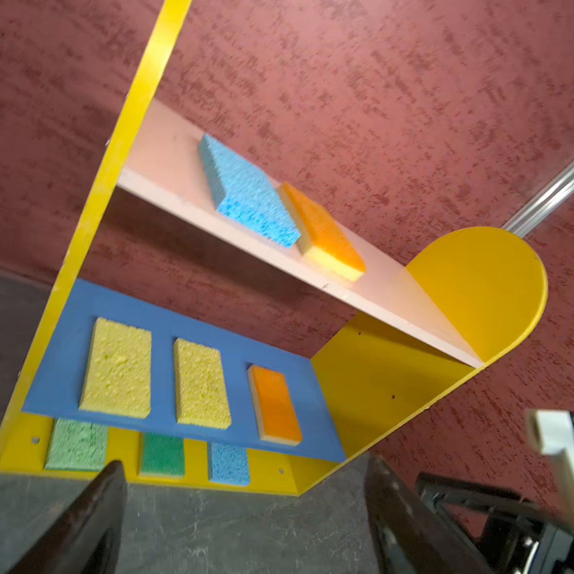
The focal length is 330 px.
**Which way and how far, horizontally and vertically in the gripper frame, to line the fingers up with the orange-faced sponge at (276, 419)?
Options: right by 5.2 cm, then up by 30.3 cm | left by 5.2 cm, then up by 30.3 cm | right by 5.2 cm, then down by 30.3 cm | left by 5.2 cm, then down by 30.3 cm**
right by 5.2 cm, then down by 30.3 cm

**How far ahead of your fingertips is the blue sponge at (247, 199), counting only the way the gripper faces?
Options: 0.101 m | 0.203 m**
0.203 m

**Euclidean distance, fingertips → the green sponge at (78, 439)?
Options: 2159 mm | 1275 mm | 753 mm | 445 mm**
445 mm

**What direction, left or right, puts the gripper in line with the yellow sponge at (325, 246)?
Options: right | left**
right

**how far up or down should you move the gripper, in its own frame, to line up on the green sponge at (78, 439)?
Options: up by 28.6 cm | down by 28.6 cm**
down by 28.6 cm

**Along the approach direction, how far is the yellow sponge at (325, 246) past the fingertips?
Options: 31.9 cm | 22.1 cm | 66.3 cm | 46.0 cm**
22.1 cm

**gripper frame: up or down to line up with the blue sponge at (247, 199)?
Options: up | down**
up

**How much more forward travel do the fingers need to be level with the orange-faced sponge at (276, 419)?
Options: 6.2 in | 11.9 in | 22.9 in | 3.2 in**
11.9 in

